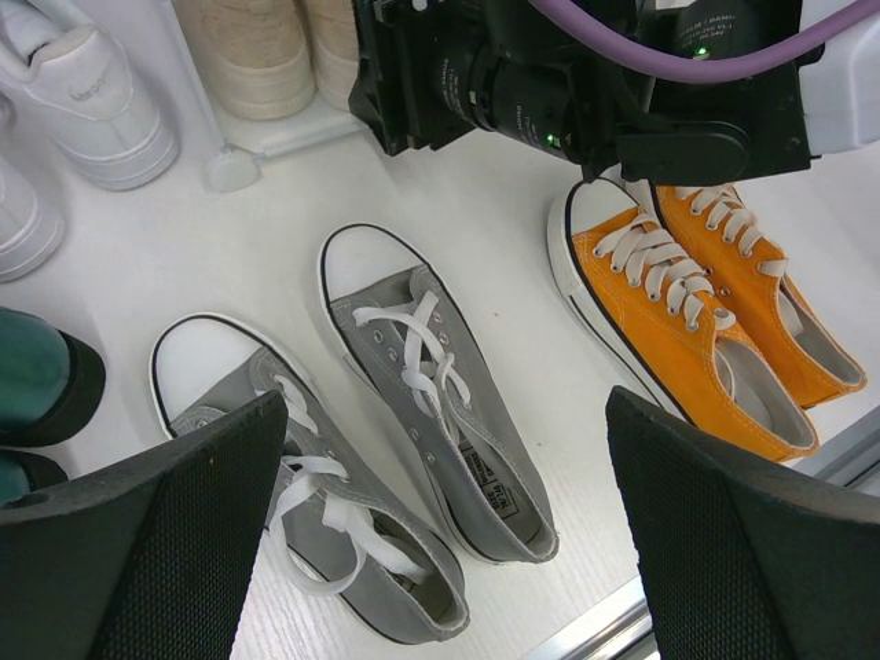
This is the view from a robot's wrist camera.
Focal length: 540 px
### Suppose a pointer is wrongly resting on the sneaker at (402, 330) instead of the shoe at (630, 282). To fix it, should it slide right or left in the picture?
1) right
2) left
1)

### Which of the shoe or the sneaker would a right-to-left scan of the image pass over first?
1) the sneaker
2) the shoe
2)

